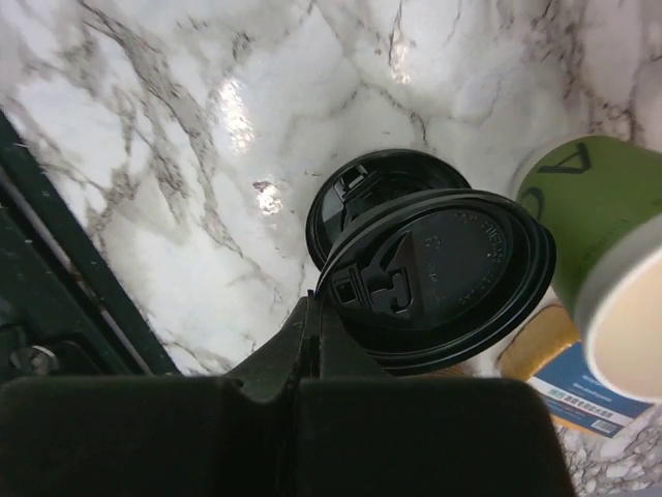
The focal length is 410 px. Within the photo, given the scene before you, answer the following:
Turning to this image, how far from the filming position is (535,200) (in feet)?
0.633

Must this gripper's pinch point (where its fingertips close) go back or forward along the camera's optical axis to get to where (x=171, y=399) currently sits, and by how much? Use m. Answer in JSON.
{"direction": "back", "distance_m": 0.117}

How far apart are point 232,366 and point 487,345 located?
0.632 ft

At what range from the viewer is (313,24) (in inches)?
7.12

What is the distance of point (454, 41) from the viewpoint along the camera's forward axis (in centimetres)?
18.6

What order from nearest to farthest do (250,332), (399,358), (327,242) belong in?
(399,358), (327,242), (250,332)

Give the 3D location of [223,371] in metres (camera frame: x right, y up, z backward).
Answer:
(-0.082, -0.090, -0.301)

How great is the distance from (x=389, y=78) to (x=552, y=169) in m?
0.089

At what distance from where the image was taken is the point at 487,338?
17.5cm

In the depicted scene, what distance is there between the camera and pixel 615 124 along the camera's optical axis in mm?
208

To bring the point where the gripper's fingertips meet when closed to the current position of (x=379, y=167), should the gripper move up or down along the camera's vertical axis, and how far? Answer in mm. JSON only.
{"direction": "up", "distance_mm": 62}

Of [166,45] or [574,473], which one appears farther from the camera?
[166,45]

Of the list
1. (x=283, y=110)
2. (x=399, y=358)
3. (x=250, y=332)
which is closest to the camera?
(x=399, y=358)

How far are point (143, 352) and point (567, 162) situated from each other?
0.289 metres

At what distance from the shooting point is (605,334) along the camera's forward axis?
13.9cm

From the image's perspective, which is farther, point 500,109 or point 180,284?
point 180,284

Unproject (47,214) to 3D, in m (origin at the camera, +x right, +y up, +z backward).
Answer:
(-0.164, 0.021, -0.230)

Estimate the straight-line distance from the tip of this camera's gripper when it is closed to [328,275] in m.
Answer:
0.011

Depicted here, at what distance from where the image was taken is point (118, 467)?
29 mm

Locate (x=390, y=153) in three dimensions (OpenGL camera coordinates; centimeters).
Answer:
(2.9, 4.9, -20.6)

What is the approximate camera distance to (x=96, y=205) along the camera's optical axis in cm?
22.6

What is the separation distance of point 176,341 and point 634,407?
32.7cm

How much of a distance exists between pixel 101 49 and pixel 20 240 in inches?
5.09

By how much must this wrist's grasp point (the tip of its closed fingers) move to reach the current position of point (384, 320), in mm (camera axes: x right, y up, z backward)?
(28, -10, -25)

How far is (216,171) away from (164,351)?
0.484ft

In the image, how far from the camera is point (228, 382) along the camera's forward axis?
3.8 cm

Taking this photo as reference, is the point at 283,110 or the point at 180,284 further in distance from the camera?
the point at 180,284
